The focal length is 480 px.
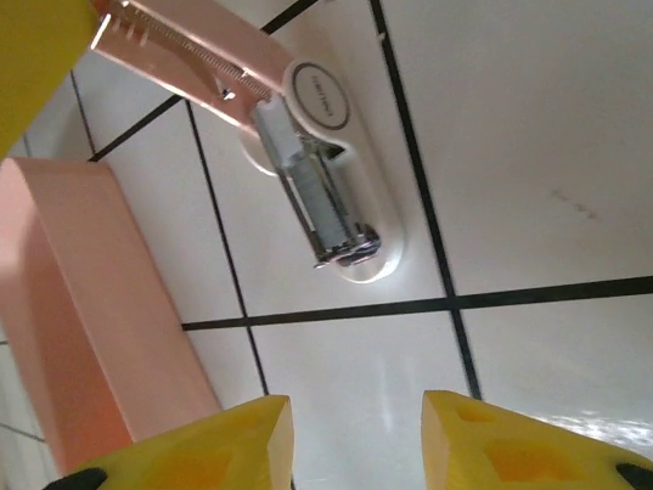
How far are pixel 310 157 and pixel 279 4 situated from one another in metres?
0.059

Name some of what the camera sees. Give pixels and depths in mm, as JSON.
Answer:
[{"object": "stapler", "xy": [322, 187], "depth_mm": 137}]

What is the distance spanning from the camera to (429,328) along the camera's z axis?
144 millimetres

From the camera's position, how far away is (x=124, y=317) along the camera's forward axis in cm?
22.3

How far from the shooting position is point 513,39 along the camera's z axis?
0.111 m

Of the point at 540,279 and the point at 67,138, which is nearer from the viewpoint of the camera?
the point at 540,279

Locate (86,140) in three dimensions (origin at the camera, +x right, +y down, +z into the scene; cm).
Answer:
(-13.5, -5.9, 27.5)

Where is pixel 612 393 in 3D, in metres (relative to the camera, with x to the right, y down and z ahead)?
(0.069, 0.036, 0.112)

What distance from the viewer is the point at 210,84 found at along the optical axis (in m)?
0.136

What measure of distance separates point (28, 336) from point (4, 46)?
0.958ft

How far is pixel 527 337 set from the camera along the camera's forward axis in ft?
0.405

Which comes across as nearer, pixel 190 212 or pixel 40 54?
pixel 40 54

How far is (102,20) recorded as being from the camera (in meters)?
0.111

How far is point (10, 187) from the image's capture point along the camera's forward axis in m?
0.255

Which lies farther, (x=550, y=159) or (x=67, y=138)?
(x=67, y=138)

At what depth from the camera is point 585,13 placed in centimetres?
10.0

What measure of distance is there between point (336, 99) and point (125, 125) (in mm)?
146
